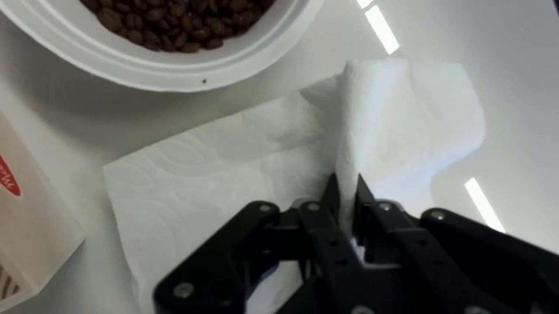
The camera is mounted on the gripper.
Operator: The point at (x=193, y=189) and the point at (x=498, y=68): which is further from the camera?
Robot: The point at (x=498, y=68).
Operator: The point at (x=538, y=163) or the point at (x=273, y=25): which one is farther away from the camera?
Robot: The point at (x=538, y=163).
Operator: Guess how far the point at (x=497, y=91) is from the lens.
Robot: Approximately 9.7 in.
